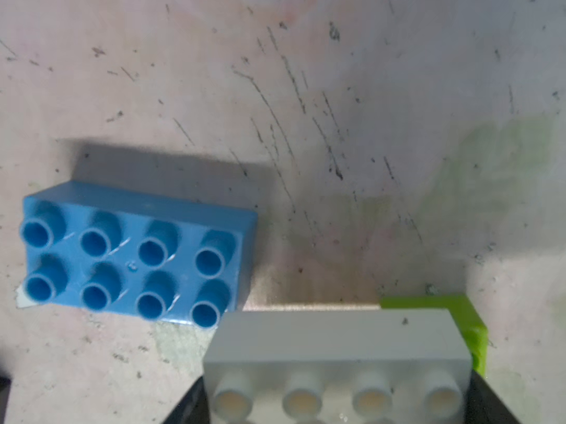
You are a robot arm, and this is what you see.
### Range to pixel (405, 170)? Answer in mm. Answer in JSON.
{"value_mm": 113}

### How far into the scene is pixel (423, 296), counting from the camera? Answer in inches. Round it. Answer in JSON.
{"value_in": 5}

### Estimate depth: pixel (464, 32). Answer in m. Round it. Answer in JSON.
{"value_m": 0.10}

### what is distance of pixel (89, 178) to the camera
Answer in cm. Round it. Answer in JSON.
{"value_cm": 13}

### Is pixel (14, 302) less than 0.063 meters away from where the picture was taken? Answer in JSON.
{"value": false}

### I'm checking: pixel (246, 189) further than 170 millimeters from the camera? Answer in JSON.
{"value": false}

